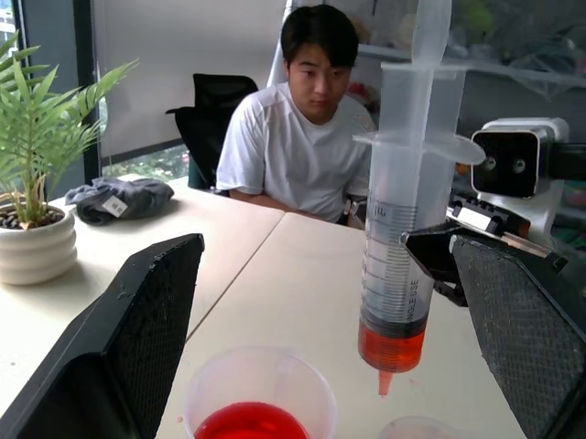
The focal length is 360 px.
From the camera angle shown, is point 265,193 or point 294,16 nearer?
point 294,16

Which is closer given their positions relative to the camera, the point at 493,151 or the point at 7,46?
the point at 493,151

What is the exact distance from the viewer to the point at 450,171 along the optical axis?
165 mm

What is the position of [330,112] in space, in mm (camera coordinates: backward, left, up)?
(-944, -99, 292)

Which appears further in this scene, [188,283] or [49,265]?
[49,265]

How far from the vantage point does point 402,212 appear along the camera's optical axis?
16.8 cm

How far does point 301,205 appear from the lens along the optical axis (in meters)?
1.063

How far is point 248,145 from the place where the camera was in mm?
985

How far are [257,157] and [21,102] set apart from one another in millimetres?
682

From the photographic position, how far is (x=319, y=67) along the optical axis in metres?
0.851

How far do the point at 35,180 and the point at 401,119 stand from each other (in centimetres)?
41.9

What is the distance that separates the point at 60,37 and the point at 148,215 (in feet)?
2.012

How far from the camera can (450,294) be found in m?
0.182

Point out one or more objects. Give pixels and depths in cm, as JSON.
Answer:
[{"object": "person", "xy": [311, 137], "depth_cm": 98.0}]

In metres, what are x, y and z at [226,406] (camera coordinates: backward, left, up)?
(-0.258, 0.048, -0.132)

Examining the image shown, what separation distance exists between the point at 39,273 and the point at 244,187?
0.650 metres

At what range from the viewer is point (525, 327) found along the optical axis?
70 mm

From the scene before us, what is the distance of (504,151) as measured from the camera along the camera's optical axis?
0.207 m
